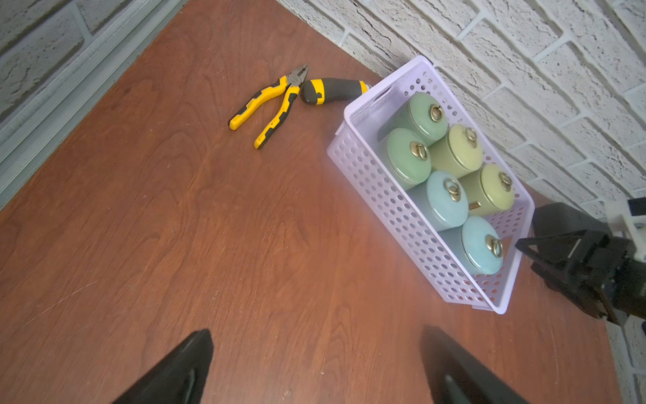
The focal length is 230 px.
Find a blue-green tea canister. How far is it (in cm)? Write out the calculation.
Location: (420, 115)
Endpoints: (397, 110), (432, 143)
Size in the image = sqrt((432 - 397)^2 + (143 - 110)^2) = 48 px
True size ≈ 7.7 cm
Distance = focal length * true size / size in the image = 230 * 7.7 / 48 = 36.9 cm
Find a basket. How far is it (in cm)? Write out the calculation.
Location: (481, 291)
Endpoints: (366, 92), (513, 286)
Size in the image = sqrt((513 - 366)^2 + (286 - 92)^2) = 243 px
True size ≈ 34.4 cm
Distance = focal length * true size / size in the image = 230 * 34.4 / 243 = 32.6 cm
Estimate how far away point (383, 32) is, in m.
0.438
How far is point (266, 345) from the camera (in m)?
0.260
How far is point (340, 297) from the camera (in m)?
0.312
